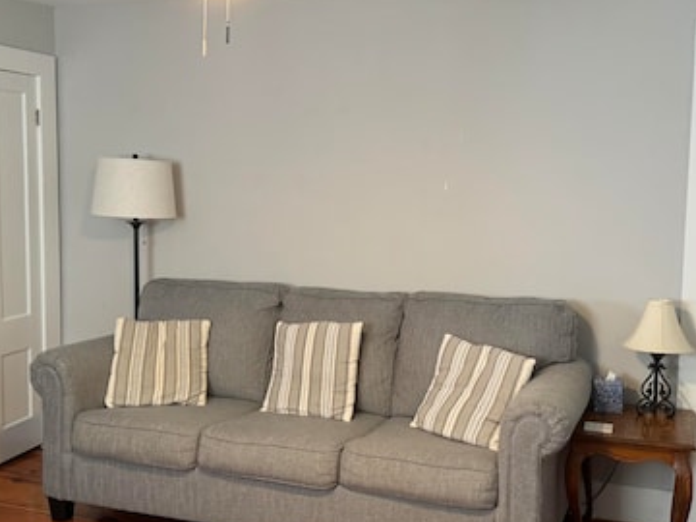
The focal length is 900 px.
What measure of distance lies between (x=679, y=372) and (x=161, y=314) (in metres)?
2.30

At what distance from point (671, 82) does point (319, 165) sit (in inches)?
61.7

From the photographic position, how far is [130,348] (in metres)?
3.86

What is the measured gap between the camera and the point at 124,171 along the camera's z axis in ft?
13.6

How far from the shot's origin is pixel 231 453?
11.0 ft

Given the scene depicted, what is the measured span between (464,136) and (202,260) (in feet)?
4.72

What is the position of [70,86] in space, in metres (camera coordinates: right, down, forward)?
(-1.42, -0.89, 4.62)

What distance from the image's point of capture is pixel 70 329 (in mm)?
4777

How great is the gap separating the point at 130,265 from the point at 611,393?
244 centimetres

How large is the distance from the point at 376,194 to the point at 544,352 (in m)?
1.07

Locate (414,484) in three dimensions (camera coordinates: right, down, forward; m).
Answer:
(0.23, 0.77, 3.10)

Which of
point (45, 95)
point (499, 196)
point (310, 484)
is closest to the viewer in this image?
point (310, 484)

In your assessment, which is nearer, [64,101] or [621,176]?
[621,176]

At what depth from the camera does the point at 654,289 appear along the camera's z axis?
12.0 feet

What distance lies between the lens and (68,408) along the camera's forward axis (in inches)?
143

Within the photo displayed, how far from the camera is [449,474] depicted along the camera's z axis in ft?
10.0

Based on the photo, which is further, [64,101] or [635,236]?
[64,101]

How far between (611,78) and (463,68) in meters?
0.63

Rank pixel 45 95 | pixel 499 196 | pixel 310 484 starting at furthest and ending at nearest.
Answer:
1. pixel 45 95
2. pixel 499 196
3. pixel 310 484

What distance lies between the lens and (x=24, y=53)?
4.41 m

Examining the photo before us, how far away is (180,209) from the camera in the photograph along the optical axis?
175 inches

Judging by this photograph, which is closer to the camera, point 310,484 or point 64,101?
point 310,484

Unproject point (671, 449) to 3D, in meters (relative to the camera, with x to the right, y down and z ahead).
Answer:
(1.16, 0.68, 3.19)
